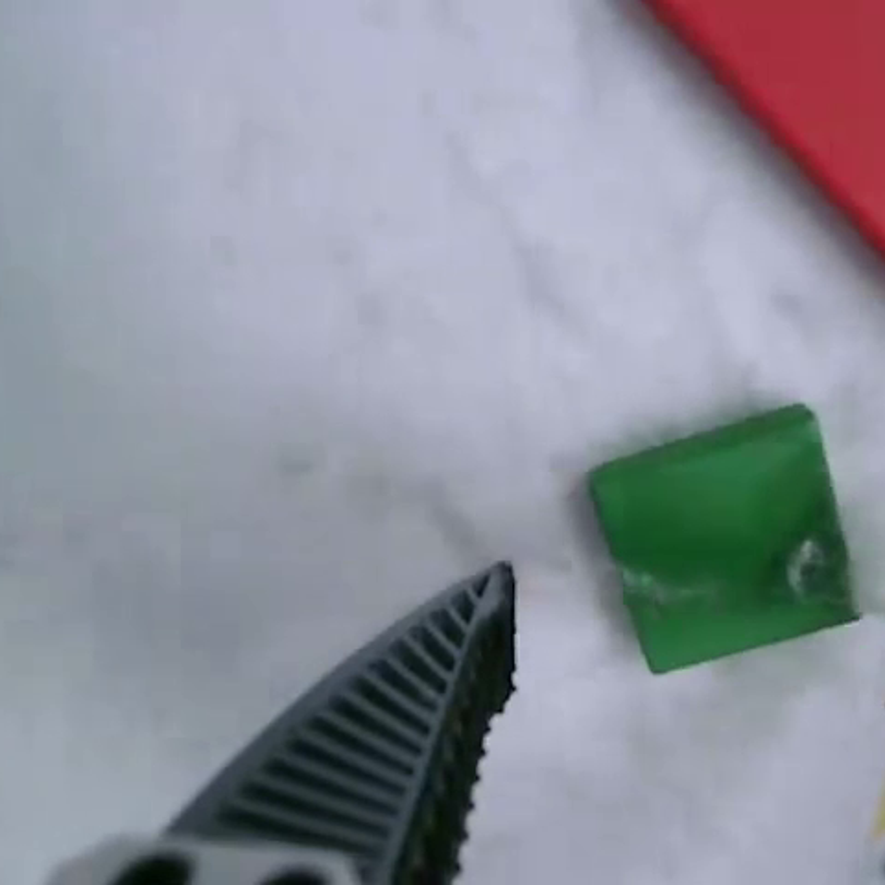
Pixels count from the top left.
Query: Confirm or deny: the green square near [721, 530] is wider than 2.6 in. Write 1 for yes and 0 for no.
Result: 0
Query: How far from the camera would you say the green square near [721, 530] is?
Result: 13.1 cm
